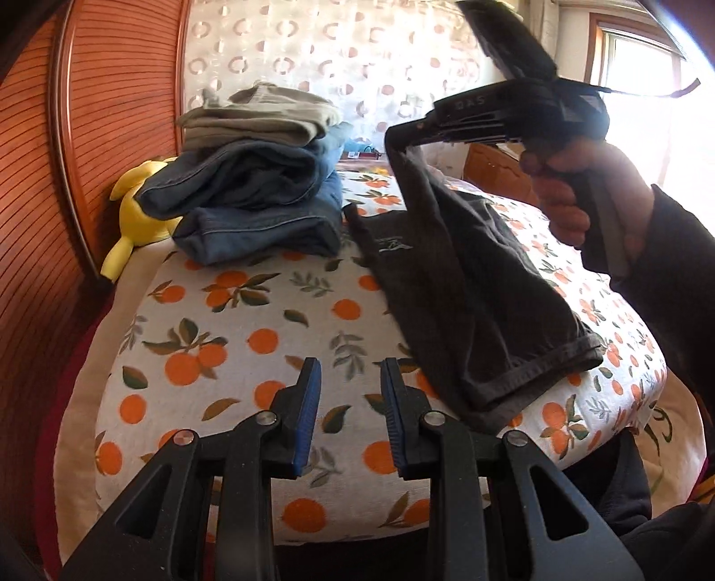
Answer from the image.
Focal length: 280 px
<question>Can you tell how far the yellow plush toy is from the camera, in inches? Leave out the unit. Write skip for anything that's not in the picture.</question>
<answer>18.5</answer>
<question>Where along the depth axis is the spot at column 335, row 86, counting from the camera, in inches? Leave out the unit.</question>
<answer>59.6</answer>
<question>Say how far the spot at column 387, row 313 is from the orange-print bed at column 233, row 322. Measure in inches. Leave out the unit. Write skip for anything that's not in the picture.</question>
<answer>4.5</answer>
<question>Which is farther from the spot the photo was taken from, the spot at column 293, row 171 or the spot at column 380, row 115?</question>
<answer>spot at column 380, row 115</answer>
